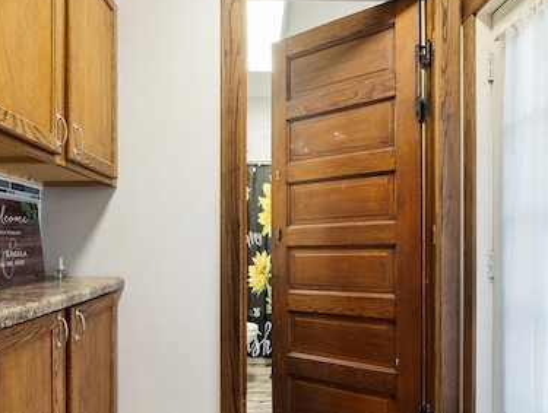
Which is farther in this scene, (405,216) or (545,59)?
(405,216)

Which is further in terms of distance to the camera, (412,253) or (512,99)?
(412,253)

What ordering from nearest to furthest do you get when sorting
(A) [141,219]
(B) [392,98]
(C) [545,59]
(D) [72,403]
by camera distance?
(D) [72,403] → (C) [545,59] → (A) [141,219] → (B) [392,98]

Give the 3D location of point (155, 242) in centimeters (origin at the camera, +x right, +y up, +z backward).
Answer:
(-50, -16, -210)

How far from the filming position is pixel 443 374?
7.20 feet

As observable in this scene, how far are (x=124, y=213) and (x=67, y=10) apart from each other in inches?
32.4

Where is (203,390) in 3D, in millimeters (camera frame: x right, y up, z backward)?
(-295, -775, -2064)

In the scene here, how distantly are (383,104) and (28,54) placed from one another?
1646mm

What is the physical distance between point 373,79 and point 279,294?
1.17 m

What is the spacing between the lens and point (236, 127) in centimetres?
214

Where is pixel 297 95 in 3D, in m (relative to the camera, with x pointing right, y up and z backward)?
(0.11, 0.58, -2.78)

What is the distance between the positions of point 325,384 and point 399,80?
4.94 ft

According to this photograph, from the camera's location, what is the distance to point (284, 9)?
12.7ft

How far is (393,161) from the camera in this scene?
2.43 meters

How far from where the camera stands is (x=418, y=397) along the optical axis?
232 centimetres

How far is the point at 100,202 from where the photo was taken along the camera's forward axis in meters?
2.08

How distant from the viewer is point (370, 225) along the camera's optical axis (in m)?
2.48

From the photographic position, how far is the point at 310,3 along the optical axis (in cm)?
362

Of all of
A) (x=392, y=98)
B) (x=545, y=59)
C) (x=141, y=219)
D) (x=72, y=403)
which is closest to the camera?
(x=72, y=403)

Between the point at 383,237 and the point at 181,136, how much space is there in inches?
40.9

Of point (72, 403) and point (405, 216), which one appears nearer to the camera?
point (72, 403)

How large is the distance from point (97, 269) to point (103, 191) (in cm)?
33

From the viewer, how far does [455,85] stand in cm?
229
